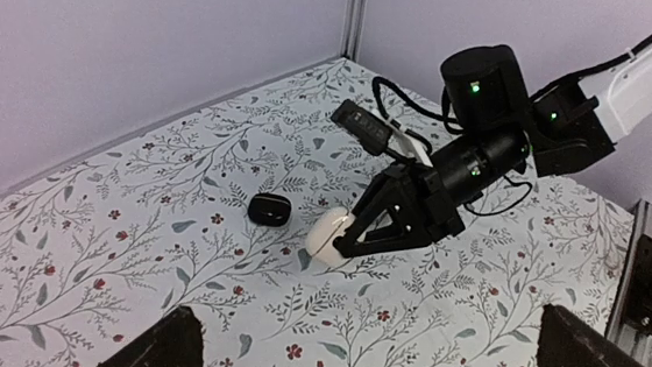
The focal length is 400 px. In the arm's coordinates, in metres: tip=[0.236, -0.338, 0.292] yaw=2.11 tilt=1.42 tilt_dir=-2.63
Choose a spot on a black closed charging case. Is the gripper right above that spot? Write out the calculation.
Black closed charging case: pixel (269, 209)
Going straight down, the gripper lands: below the picture
Offset right in the picture ~ -0.075 m
Offset up in the picture ~ 0.289 m
Picture right, in the arm's axes = (cos(yaw), sin(yaw)) = (cos(2.11), sin(2.11)) = (-0.513, 0.858)
Picture up, in the arm's axes = (-sin(yaw), cos(yaw)) = (-0.858, -0.513)
Move = offset right * picture right + offset up * picture up = -0.075 * (-0.513, 0.858) + 0.289 * (-0.858, -0.513) = (-0.209, -0.213) m
Target = tip + move = (0.236, -0.338) + (-0.209, -0.213) = (0.027, -0.551) m
Length of the move = sqrt((-0.209)**2 + (-0.213)**2) = 0.298 m
Lined up (within 0.02 m)? 0.298 >= 0.02, so no
